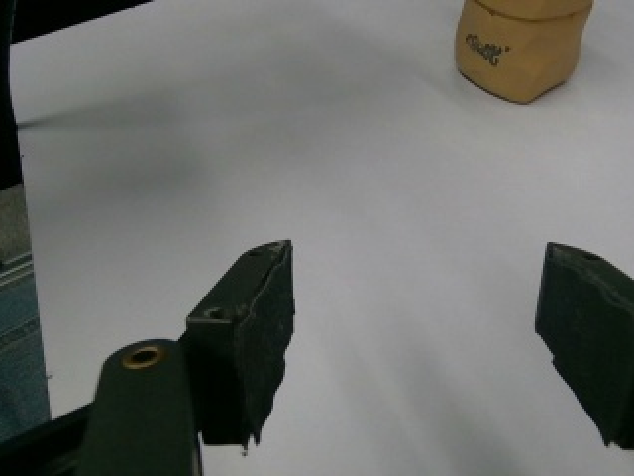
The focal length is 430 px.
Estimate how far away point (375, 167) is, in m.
0.272
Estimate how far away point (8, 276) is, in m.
0.788
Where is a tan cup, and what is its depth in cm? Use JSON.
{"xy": [516, 52], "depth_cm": 26.8}
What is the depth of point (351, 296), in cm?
21.6
